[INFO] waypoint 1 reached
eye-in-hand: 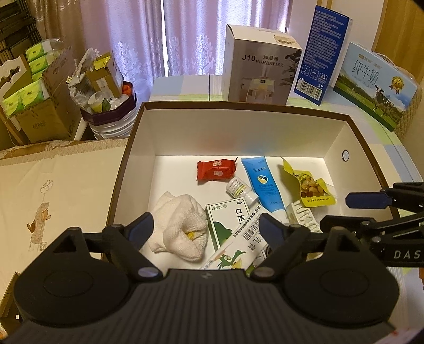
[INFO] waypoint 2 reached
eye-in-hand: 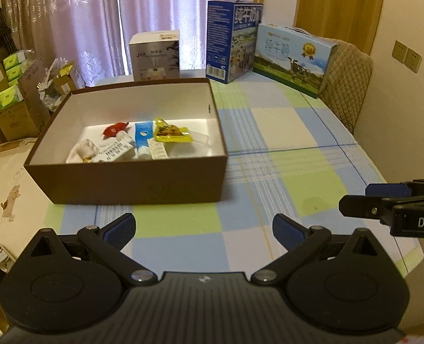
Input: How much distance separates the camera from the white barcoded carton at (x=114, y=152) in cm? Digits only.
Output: 36
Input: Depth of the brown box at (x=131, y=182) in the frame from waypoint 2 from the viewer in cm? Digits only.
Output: 30
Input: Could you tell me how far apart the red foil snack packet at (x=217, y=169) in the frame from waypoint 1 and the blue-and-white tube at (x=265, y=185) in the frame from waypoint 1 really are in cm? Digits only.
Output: 8
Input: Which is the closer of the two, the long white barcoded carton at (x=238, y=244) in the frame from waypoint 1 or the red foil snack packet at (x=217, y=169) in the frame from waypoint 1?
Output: long white barcoded carton
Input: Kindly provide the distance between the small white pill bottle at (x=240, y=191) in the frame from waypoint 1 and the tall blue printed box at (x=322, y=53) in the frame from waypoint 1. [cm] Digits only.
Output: 42
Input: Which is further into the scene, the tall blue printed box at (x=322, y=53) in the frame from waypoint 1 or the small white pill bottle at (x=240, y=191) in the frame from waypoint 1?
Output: tall blue printed box
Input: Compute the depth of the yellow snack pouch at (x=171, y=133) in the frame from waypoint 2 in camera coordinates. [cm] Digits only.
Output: 41
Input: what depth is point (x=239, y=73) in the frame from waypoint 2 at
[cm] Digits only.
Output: 69
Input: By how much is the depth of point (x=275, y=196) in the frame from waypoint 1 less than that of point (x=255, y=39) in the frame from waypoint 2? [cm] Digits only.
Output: 37
